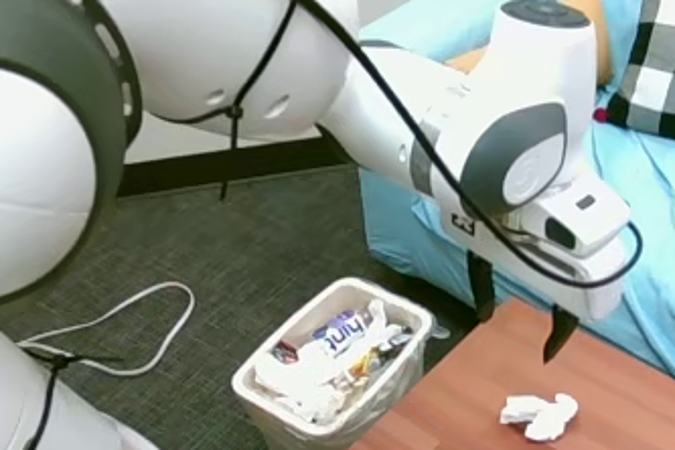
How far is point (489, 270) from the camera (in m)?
0.798
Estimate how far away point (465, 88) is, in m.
0.557
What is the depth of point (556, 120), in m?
0.566
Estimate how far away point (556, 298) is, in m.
0.736
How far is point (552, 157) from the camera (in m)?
0.580
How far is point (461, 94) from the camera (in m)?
0.554
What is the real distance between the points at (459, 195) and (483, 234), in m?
0.195
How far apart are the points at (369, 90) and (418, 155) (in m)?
0.064
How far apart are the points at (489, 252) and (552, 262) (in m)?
0.080
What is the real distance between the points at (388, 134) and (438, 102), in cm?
4.6
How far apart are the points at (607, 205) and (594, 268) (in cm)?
5.4
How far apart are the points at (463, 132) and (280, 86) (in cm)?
21.0
